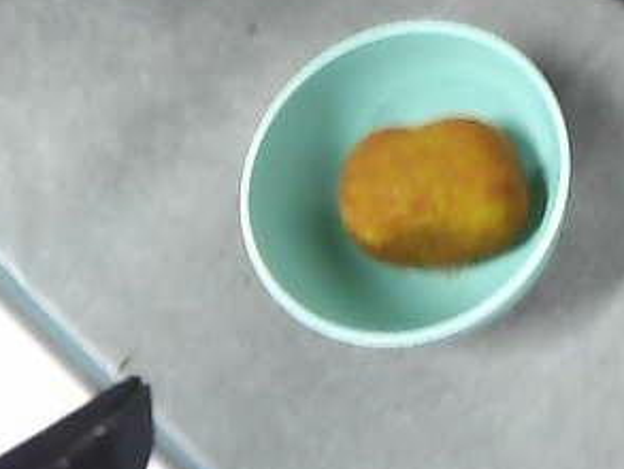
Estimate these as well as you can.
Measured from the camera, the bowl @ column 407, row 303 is 36.4 cm away.
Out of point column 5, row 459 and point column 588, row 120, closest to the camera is point column 5, row 459.
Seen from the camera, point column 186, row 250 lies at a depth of 42.4 cm.
